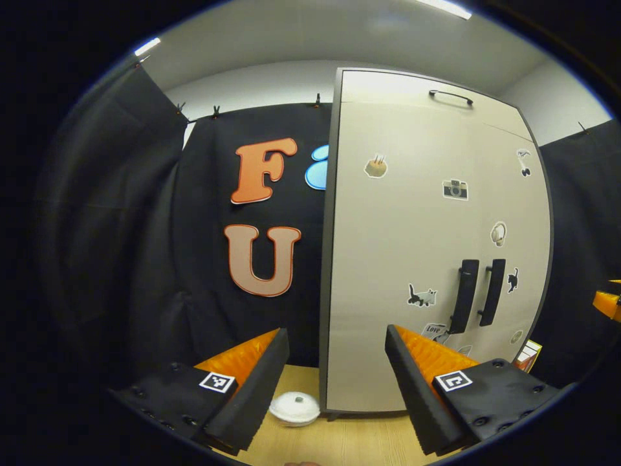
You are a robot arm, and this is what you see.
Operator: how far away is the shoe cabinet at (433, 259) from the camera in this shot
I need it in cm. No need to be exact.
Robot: 31 centimeters.
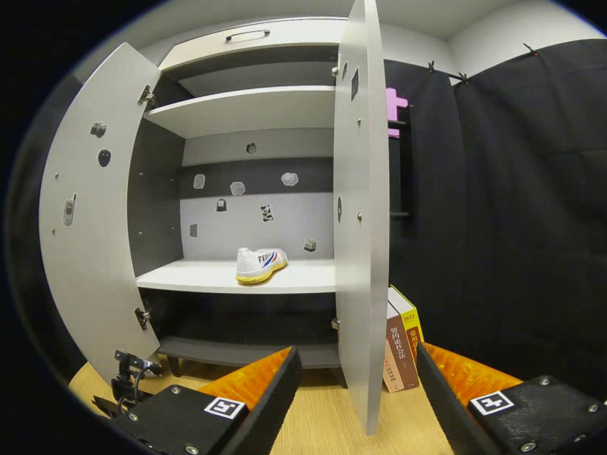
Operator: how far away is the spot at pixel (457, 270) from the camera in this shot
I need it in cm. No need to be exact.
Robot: 89 centimeters.
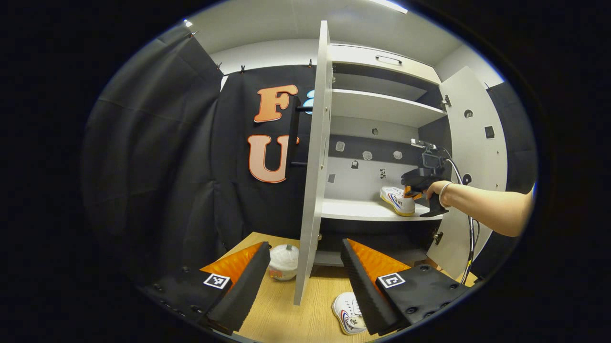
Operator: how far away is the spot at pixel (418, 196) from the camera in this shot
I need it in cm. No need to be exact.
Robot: 36 centimeters.
